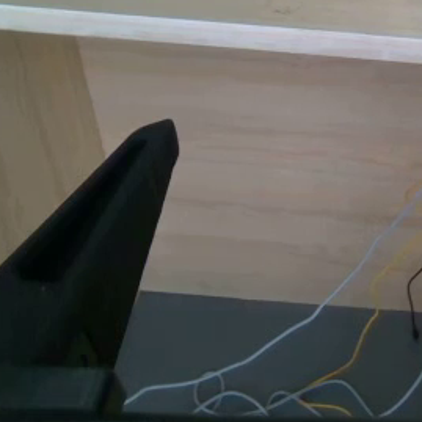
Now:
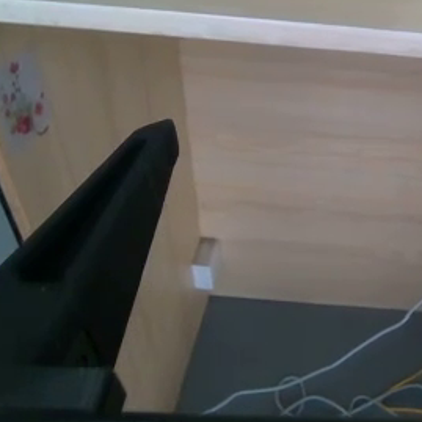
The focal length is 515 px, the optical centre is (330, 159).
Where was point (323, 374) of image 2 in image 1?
[242, 367]
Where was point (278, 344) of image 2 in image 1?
[200, 337]
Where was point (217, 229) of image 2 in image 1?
hidden
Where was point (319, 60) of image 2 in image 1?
[214, 52]
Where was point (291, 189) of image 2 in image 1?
[204, 182]
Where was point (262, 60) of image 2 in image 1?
[158, 52]
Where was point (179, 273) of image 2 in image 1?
hidden
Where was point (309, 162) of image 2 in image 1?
[219, 155]
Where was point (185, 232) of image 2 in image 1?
hidden
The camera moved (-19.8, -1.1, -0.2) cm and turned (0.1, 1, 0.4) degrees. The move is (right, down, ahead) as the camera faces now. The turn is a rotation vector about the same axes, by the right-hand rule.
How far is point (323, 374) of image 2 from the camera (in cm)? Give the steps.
In image 1: (242, 367)
Lens distortion: small
Without the rotation = (242, 367) rotated by (-0.1, -1, -0.4) degrees = (234, 369)
Parallax in x = 234 − 323 = -89 px
Pixels from centre = 234 − 330 = -96 px
Depth = (focal length × move right − pixels from centre × move ahead) ÷ parallax = (515 × (-19.8) − (-96) × (-0.2)) ÷ (-89) = (-10197 − 19.2) ÷ (-89) = -10216.2 ÷ (-89) = 114.8 cm
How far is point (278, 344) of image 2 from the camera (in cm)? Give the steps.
In image 1: (200, 337)
Lens distortion: small
Without the rotation = (200, 337) rotated by (-0.1, -1, -0.4) degrees = (192, 340)
Parallax in x = 192 − 278 = -86 px
Pixels from centre = 192 − 330 = -138 px
Depth = (focal length × move right − pixels from centre × move ahead) ÷ parallax = (515 × (-19.8) − (-138) × (-0.2)) ÷ (-86) = (-10197 − 27.6) ÷ (-86) = -10224.6 ÷ (-86) = 118.9 cm
